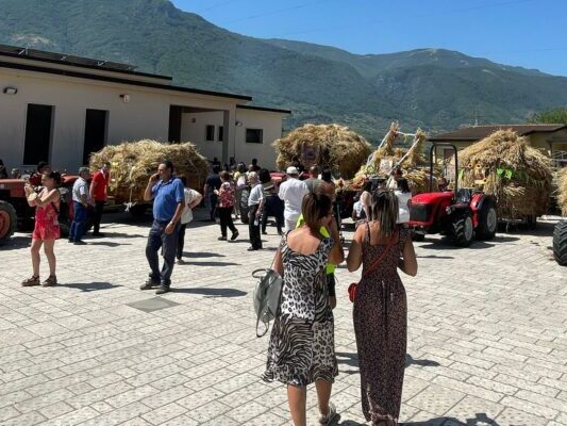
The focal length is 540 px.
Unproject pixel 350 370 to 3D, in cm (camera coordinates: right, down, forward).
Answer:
(59, 137, 468)

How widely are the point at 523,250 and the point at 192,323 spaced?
842 cm

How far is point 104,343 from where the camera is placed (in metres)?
5.33

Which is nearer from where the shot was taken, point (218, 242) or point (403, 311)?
point (403, 311)

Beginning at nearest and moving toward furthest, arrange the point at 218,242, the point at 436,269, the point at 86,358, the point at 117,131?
the point at 86,358, the point at 436,269, the point at 218,242, the point at 117,131

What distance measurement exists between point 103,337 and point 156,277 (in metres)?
2.06

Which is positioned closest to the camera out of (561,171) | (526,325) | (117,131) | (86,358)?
(86,358)

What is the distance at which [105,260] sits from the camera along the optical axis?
31.9 feet

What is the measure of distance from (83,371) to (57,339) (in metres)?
0.97

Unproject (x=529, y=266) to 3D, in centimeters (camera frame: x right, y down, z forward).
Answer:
(454, 99, 977)

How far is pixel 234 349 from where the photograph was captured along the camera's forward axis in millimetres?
5187

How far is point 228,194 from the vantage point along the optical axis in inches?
465

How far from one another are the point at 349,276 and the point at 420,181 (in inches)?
276

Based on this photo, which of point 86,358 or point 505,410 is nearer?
point 505,410

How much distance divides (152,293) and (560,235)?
7279 mm

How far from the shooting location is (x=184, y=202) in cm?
741

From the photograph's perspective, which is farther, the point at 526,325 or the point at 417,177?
the point at 417,177

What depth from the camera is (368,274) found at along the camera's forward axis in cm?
347

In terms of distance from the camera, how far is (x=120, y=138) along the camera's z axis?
60.8ft

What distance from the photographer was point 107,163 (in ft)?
48.7

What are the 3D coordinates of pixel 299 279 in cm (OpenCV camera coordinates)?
(10, 43, 345)

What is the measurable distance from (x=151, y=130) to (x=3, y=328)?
1447 centimetres

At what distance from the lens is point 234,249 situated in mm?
11180
